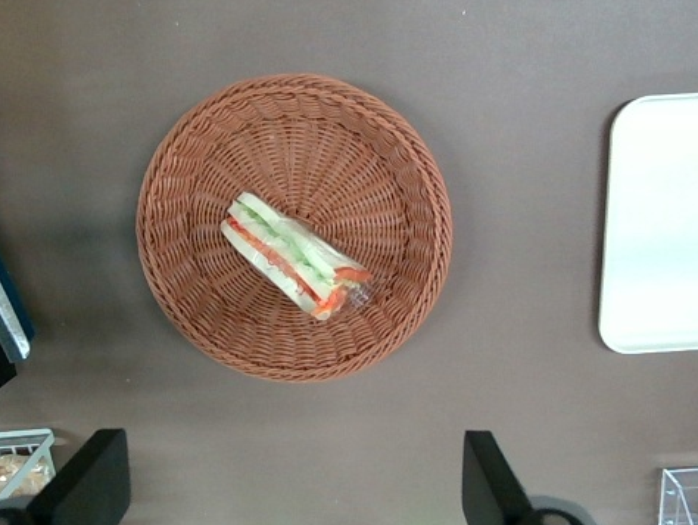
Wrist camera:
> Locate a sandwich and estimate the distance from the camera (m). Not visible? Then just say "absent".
(295, 255), 0.490 m
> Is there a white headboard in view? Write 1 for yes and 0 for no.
0
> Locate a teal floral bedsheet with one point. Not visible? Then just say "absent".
absent
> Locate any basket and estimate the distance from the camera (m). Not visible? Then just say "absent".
(352, 152), 0.545 m
